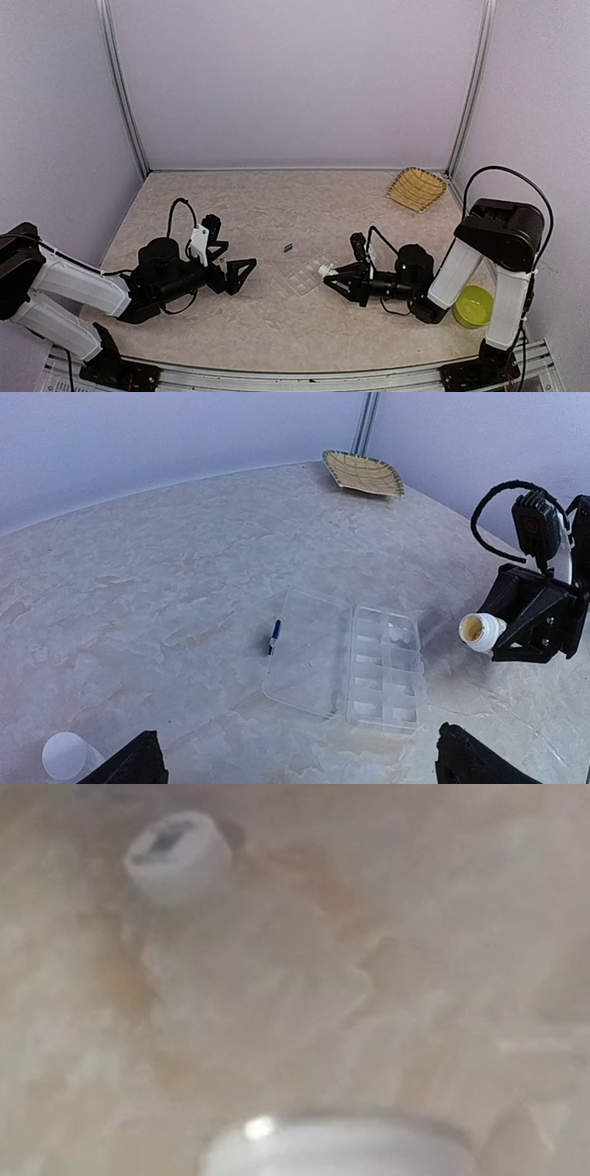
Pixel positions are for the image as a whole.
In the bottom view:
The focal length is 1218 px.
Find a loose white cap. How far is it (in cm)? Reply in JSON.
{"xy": [177, 854], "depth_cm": 29.9}
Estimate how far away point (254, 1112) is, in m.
0.233
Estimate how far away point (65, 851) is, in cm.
34.7
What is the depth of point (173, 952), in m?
0.287
